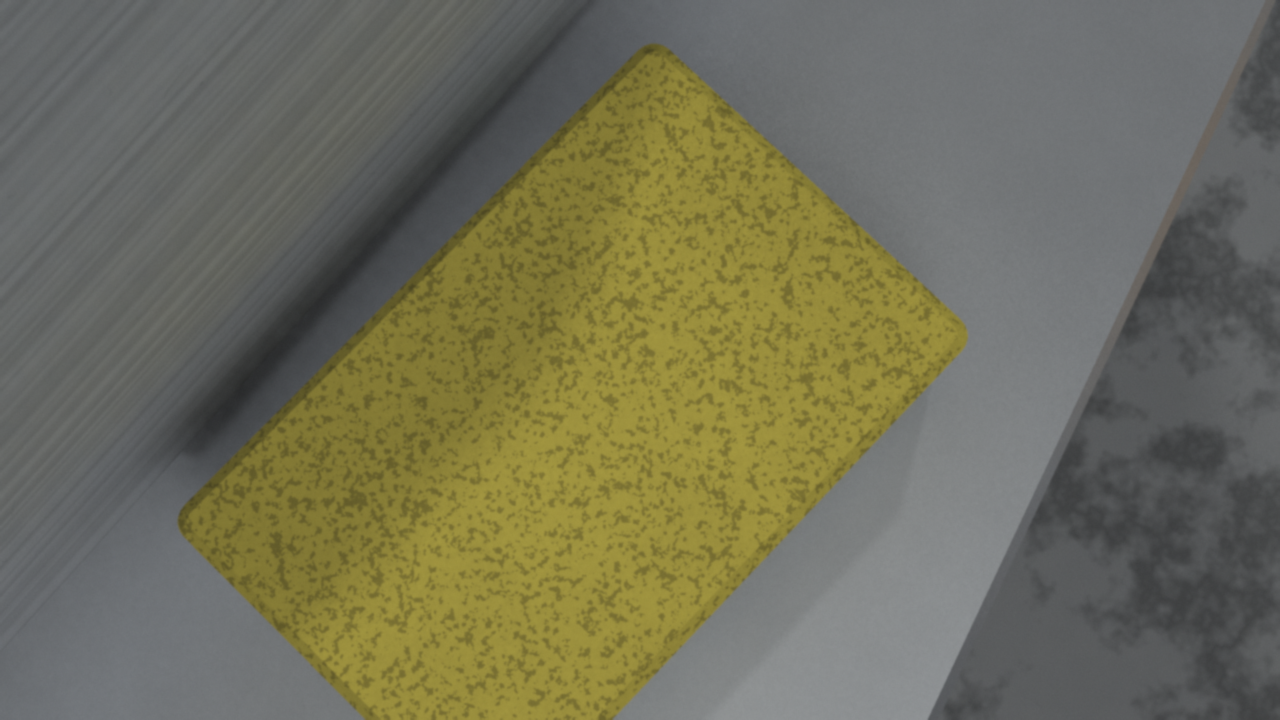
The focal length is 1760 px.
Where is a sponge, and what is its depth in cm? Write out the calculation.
Pixel: (576, 419)
Endpoints: (328, 682), (819, 188)
Apparent span = sqrt((819 - 328)^2 + (682 - 188)^2) = 697 px
True span ≈ 10.8 cm
Depth = focal length * true span / apparent span = 1760 * 10.8 / 697 = 27.3 cm
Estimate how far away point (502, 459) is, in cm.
27.3
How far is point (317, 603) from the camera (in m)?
0.270
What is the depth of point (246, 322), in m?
0.284
